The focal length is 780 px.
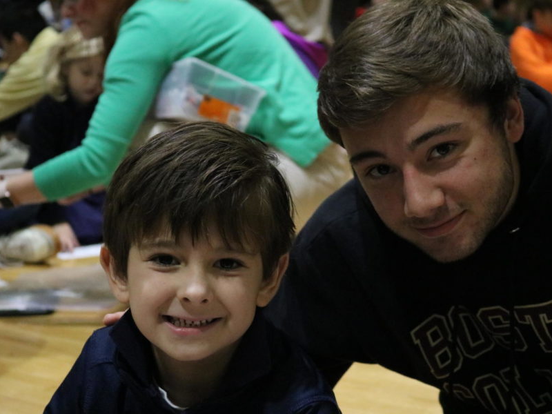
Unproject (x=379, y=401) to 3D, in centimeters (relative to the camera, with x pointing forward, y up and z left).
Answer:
(195, -49, -26)

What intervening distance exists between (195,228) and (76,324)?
1.51 metres

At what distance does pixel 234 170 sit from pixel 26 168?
8.20 feet

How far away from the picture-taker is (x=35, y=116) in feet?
10.8

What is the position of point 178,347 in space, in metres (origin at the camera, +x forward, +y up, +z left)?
(1.06, -0.19, 0.13)

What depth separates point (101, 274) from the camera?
2.68 m

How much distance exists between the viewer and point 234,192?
1.06 metres

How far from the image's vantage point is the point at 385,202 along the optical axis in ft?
3.97

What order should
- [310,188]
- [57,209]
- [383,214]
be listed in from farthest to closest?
[57,209] → [310,188] → [383,214]

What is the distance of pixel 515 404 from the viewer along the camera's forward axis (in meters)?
1.37

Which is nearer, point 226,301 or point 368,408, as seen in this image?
point 226,301

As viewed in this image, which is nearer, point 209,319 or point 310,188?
point 209,319

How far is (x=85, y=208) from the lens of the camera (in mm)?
3261

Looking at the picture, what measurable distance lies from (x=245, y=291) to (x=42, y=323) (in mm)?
1548

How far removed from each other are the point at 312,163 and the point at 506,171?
1083mm

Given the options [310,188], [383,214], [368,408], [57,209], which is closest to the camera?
[383,214]

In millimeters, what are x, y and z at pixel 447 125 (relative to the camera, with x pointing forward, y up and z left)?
(1150, 120, -253)

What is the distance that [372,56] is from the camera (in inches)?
45.9

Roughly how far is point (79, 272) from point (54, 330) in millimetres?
381

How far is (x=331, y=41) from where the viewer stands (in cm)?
275

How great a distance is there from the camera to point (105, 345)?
117 cm

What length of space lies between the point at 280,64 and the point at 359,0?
6.35 ft

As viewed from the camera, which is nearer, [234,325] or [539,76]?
[234,325]
